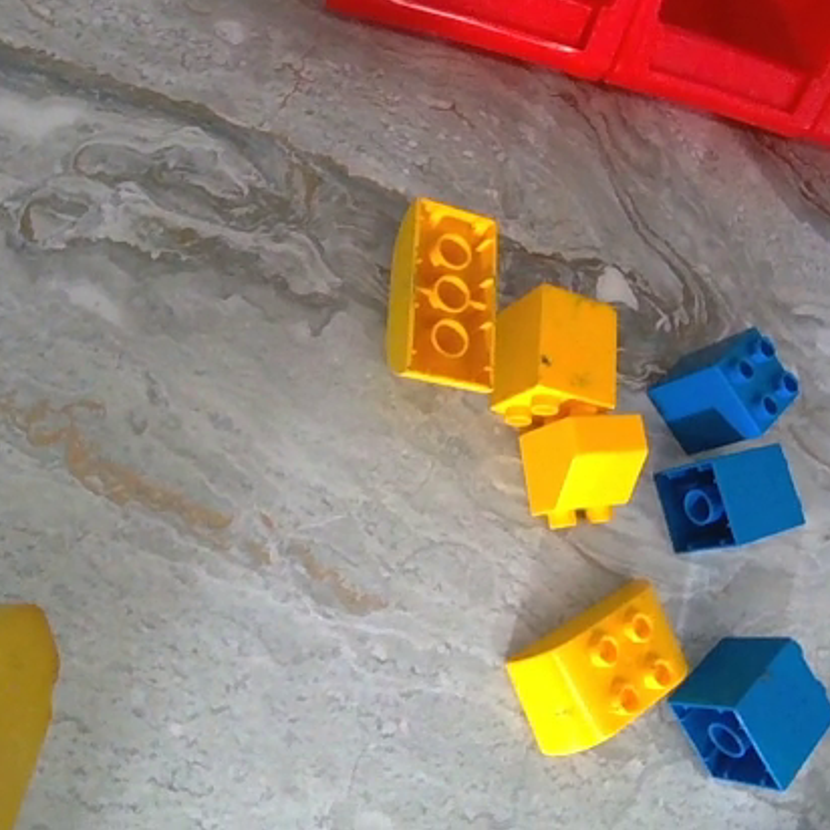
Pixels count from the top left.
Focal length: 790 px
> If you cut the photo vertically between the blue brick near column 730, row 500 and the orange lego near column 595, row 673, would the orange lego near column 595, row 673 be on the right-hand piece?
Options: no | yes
no
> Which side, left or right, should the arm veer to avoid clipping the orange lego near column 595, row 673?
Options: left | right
left
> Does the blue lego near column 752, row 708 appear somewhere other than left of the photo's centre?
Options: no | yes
yes
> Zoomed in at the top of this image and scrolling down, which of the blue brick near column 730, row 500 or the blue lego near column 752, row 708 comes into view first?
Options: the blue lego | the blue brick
the blue brick
